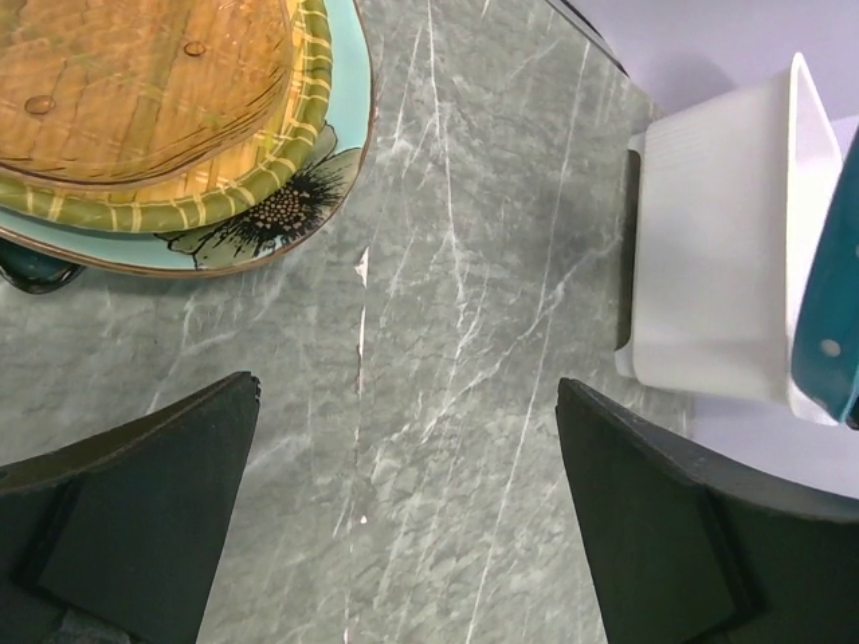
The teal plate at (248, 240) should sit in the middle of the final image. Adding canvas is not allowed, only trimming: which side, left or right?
Right.
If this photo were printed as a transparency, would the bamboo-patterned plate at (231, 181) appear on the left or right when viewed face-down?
Right.
